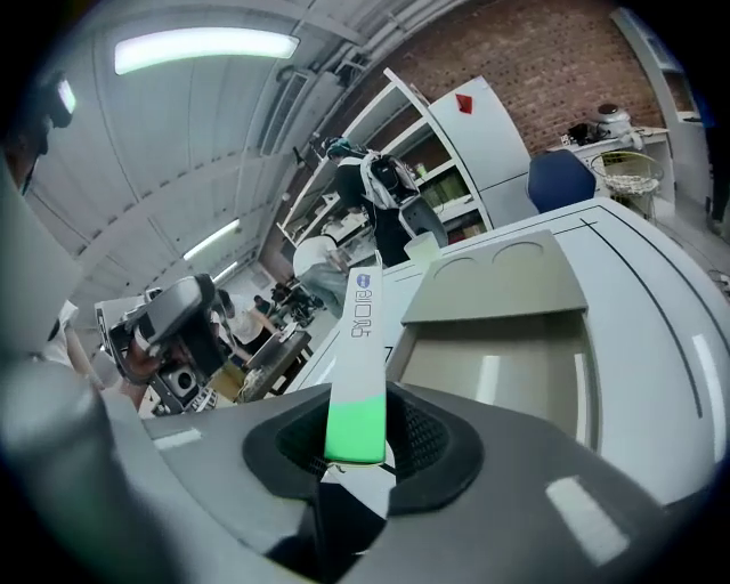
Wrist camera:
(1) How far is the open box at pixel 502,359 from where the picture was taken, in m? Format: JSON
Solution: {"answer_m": 0.165}
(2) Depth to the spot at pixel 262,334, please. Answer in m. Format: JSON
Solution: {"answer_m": 1.721}
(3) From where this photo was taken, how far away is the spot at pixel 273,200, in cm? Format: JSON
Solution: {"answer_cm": 350.0}
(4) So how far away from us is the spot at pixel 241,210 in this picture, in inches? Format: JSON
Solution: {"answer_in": 118.9}
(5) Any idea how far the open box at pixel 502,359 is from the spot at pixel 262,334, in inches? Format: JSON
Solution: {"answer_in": 80.7}
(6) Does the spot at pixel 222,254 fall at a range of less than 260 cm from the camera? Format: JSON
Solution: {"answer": false}
